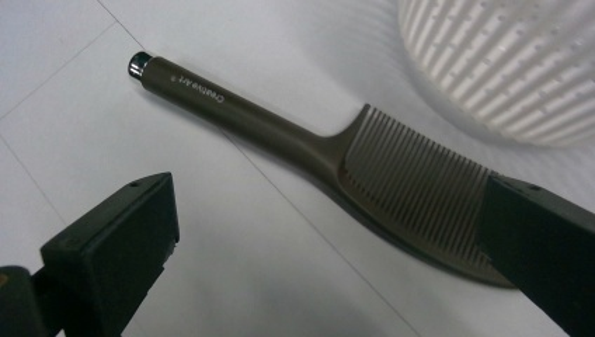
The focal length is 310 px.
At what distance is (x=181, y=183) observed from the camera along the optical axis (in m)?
0.156

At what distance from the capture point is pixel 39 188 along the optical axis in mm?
162

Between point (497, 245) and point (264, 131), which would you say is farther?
point (264, 131)

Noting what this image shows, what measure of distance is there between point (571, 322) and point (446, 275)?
72 mm

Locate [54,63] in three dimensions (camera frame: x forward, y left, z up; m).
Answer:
(0.178, 0.143, 0.061)

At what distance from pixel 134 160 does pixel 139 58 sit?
2.05 inches

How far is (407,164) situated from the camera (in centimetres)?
13.9

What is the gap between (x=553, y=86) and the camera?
3.84 inches

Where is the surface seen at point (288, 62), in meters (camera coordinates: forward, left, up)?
(0.164, 0.005, 0.057)

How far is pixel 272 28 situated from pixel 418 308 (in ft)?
0.520

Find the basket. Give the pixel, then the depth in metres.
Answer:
[512,63], 0.102 metres

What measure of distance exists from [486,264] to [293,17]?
155mm

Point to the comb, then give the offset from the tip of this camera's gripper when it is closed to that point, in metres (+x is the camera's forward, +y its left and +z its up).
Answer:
(316, 150), offset (0.027, 0.000, 0.014)

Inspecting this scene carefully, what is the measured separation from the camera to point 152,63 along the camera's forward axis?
14.7cm

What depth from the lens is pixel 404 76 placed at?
0.156 metres

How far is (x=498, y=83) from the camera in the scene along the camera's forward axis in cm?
11.2

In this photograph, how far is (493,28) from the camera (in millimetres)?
98

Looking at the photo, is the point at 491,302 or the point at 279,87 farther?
the point at 279,87

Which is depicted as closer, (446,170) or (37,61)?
(446,170)
